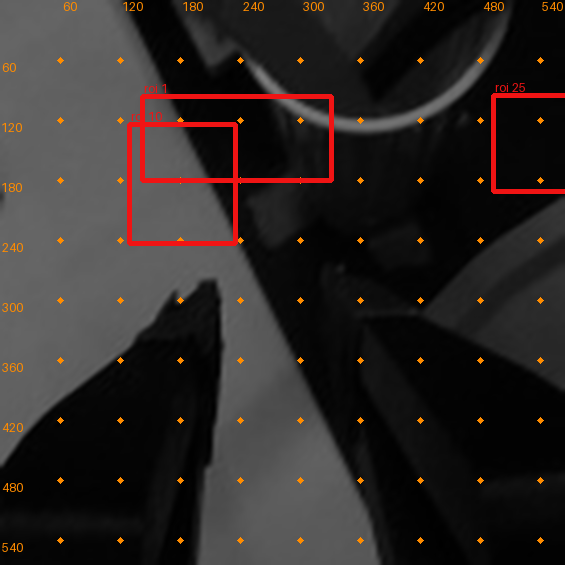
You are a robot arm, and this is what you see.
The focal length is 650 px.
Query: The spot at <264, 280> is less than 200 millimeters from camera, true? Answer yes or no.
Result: no
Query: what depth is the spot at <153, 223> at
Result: approximately 328 millimeters
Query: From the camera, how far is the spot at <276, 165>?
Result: approximately 333 millimeters
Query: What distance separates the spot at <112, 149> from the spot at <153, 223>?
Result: approximately 43 millimeters
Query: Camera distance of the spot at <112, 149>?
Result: approximately 343 millimeters
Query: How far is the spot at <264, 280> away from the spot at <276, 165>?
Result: approximately 48 millimeters
